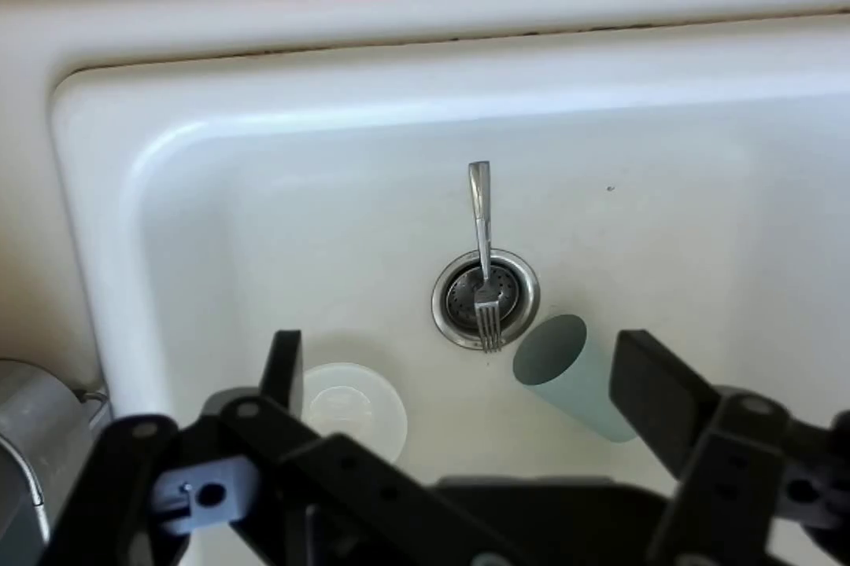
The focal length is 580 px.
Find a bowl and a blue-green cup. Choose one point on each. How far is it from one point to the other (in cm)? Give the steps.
Bowl: pixel (357, 413), depth ≈ 61.0 cm
Blue-green cup: pixel (583, 400), depth ≈ 54.7 cm
Gap in the image plane ≈ 21.4 cm
Depth gap = 61.0 − 54.7 = 6.3 cm
Distance = √(gap in the image plane² + depth gap²) = √(21.4² + 6.3²) = 22.3 cm
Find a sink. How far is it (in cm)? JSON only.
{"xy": [393, 85], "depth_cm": 35.0}
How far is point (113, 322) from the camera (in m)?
0.403
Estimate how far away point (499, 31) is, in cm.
35.9
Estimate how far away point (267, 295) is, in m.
0.582
